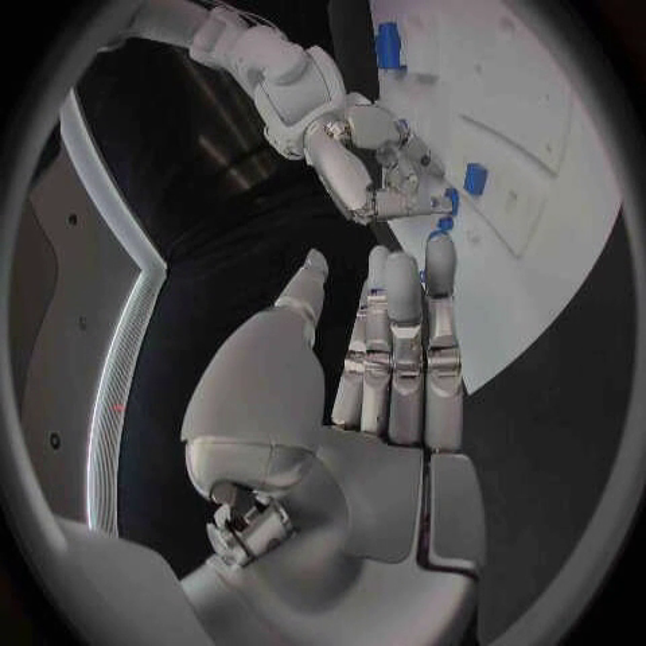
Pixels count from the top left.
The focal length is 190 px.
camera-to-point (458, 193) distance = 15.2 cm
